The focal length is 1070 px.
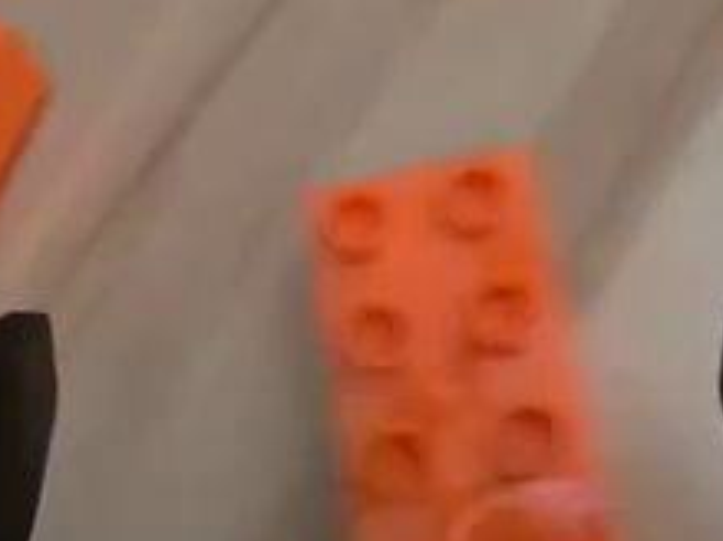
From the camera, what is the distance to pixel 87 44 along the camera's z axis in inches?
7.62

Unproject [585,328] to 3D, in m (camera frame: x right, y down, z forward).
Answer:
(0.034, 0.008, 0.165)

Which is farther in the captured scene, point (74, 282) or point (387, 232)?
point (74, 282)

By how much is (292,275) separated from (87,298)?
1.38 inches

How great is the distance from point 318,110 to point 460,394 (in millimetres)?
62

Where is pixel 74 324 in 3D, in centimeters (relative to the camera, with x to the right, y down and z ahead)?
(-4.8, 0.9, 17.6)

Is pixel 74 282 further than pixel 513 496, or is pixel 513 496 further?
pixel 74 282

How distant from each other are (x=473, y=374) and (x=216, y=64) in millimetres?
78

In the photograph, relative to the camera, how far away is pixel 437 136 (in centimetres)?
17.8

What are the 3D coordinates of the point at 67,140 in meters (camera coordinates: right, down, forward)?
(-0.053, -0.024, 0.188)

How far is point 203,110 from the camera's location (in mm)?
186

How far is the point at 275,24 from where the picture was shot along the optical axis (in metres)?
0.19

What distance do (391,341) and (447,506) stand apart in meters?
0.02

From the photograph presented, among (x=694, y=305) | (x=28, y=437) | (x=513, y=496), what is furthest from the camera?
(x=694, y=305)

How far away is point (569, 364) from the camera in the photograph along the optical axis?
145mm

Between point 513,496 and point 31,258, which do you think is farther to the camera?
point 31,258

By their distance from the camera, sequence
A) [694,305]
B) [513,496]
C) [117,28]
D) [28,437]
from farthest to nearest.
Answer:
[117,28]
[694,305]
[513,496]
[28,437]

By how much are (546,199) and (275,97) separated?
50 millimetres

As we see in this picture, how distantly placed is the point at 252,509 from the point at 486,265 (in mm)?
51

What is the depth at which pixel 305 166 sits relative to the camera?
0.18 metres

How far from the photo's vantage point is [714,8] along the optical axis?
178 mm

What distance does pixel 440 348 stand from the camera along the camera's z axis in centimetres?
14.7

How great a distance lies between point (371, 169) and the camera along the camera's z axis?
0.583ft
